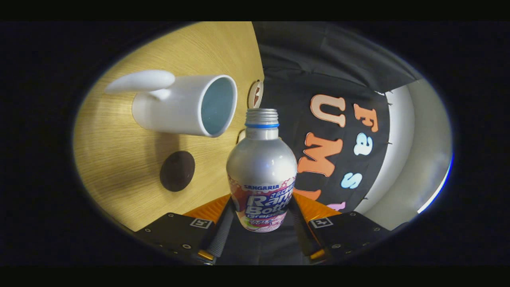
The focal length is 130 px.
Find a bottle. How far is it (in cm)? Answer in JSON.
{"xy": [261, 162], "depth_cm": 9.7}
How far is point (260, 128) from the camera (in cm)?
10.2
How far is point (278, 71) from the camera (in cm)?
76.8
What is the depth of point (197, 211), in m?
0.09
